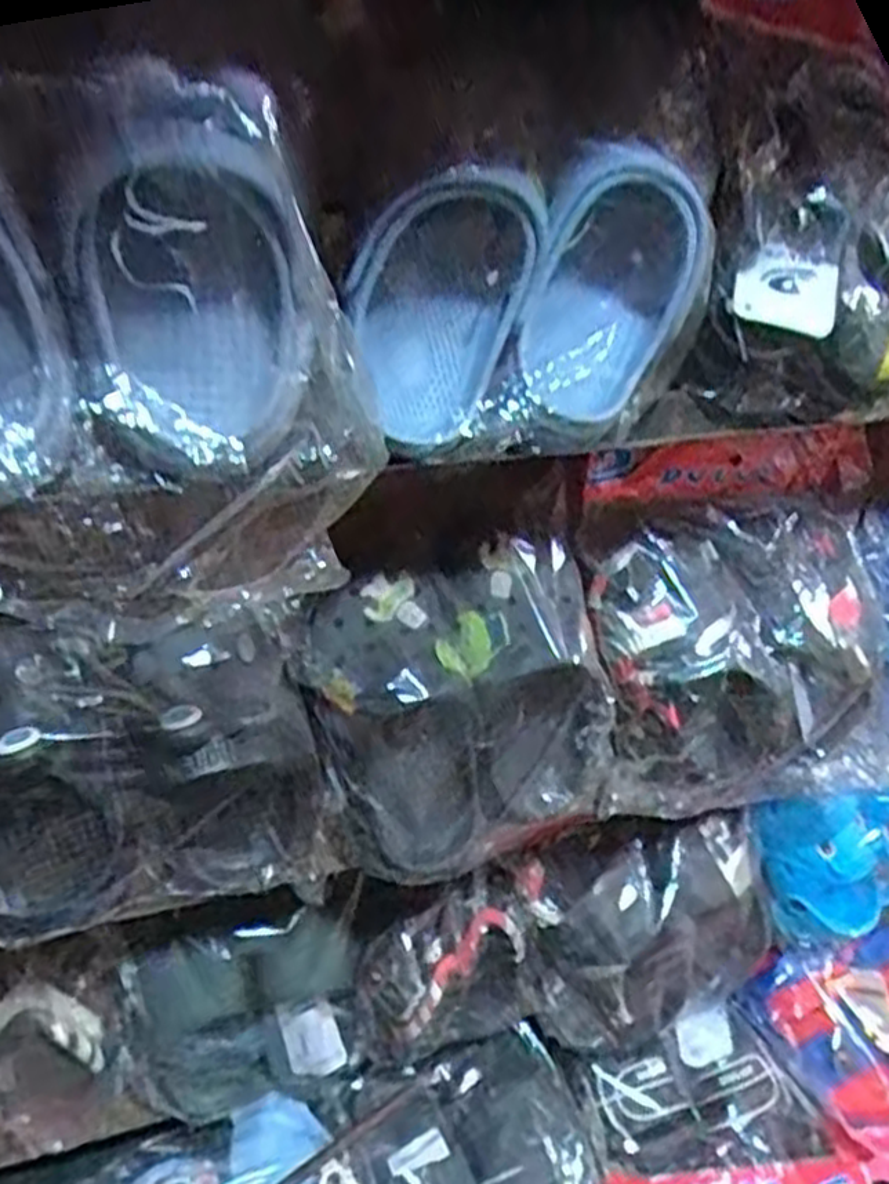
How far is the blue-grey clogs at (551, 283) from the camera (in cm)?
39.0
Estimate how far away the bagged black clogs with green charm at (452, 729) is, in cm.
52.2
